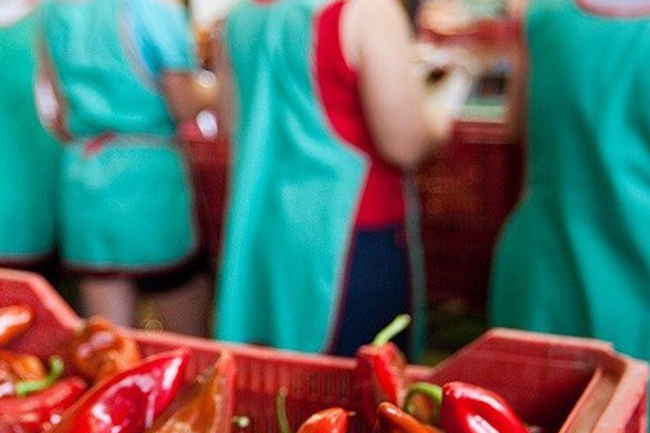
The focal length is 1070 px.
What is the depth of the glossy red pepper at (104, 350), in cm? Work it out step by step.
Edges: (72, 368), (134, 339)
True size ≈ 10.2 cm
Apparent size = √((134 − 72)² + (368 − 339)²) = 68 px
Depth = focal length × true size ÷ apparent size = 1070 × 10.2 ÷ 68 = 160.5 cm
